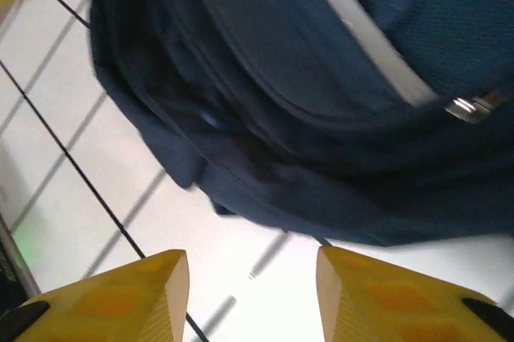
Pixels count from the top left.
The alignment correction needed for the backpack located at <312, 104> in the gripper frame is 0.028 metres right and 0.020 metres up.
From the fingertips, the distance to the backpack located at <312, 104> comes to 0.082 metres.
